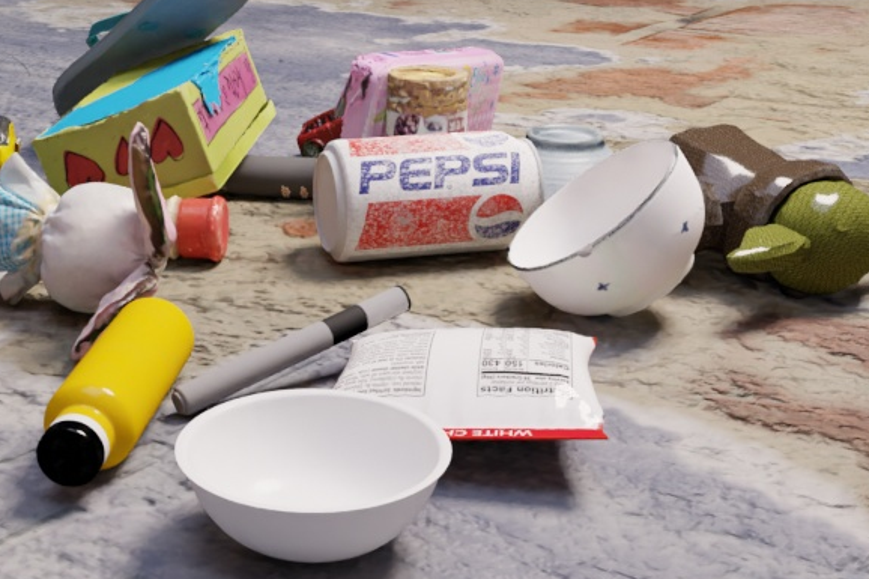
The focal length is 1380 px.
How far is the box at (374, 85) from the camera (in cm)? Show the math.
Edges: (335, 105), (499, 95)
Physical span: about 12.6 cm
Span in the image = sqrt((499 - 335)^2 + (105 - 95)^2) = 164 px
Distance = focal length * physical span / span in the image = 1380 * 12.6 / 164 = 106.0 cm
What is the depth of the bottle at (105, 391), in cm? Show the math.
Edges: (172, 303), (53, 481)
Physical span: about 10.1 cm
Span in the image = sqrt((172 - 53)^2 + (481 - 303)^2) = 214 px
Distance = focal length * physical span / span in the image = 1380 * 10.1 / 214 = 65.1 cm
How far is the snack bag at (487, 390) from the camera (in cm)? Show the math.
Edges: (333, 385), (593, 385)
Physical span: about 12.5 cm
Span in the image = 593 - 333 = 260 px
Distance = focal length * physical span / span in the image = 1380 * 12.5 / 260 = 66.3 cm
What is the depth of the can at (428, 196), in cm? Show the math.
Edges: (313, 206), (542, 189)
Physical span: about 14.8 cm
Span in the image = sqrt((542 - 313)^2 + (206 - 189)^2) = 230 px
Distance = focal length * physical span / span in the image = 1380 * 14.8 / 230 = 88.8 cm
